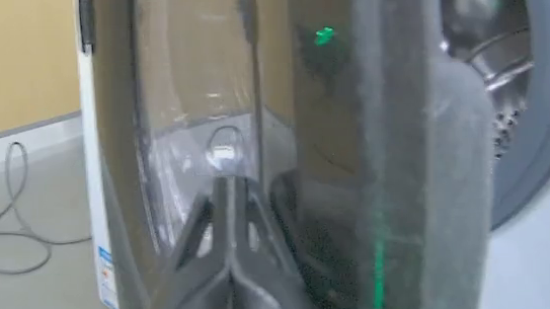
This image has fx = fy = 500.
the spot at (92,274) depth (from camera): 0.832 metres
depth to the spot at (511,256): 0.354 metres
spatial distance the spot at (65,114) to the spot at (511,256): 1.110 metres
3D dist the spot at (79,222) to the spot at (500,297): 0.812 metres
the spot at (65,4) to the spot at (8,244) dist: 0.557 metres
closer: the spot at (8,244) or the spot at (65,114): The spot at (8,244)
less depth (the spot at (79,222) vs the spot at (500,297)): The spot at (500,297)
